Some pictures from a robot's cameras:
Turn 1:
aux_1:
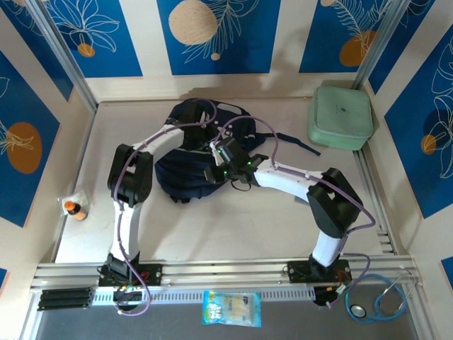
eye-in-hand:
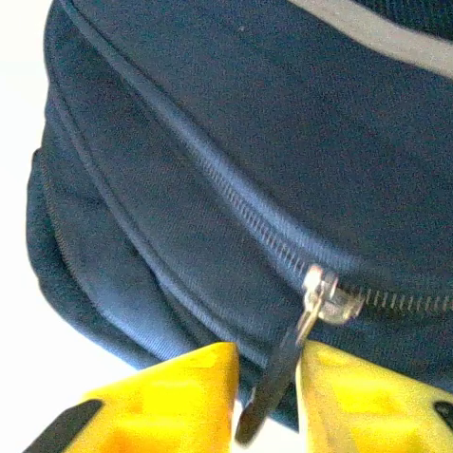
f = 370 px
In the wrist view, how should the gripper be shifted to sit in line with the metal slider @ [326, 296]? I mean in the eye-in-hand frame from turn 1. Approximately 1.3 centimeters to the right and 2.1 centimeters up.
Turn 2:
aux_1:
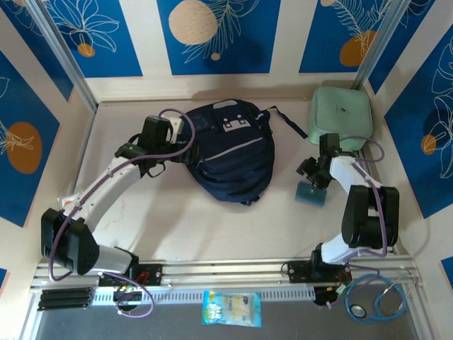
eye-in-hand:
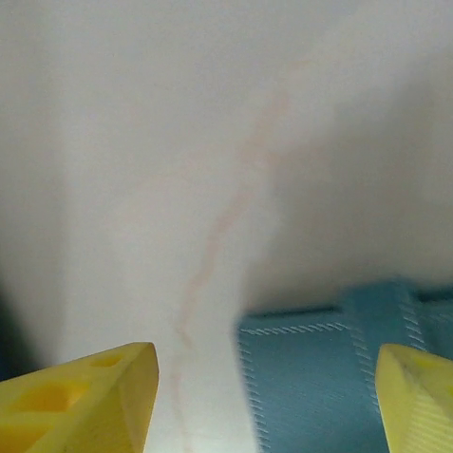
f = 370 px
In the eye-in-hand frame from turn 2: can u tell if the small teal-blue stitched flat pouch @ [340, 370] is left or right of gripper Hmm, right.
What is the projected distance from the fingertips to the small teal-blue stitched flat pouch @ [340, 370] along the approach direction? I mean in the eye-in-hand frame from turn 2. 1.5 centimeters or so.
